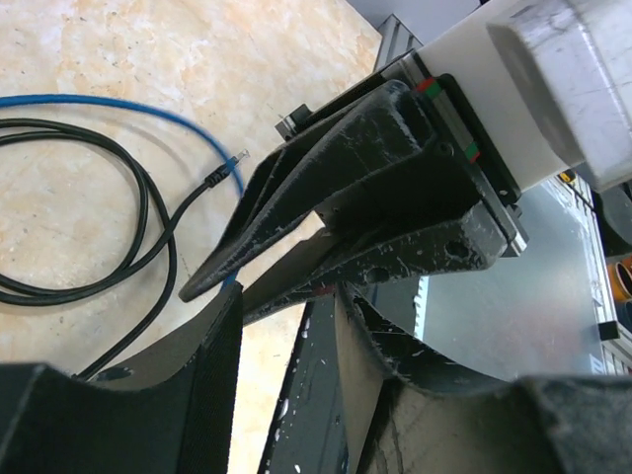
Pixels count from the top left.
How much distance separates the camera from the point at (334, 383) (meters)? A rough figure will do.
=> I'd estimate 0.33 m.
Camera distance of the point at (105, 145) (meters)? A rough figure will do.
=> Approximately 0.28 m.
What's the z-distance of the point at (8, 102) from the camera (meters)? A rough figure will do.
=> Close to 0.25 m.
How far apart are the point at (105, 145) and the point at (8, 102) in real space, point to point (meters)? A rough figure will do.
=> Roughly 0.06 m.
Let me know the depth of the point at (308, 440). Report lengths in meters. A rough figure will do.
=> Estimated at 0.30 m.
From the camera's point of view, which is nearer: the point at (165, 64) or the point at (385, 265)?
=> The point at (385, 265), by the look of it.
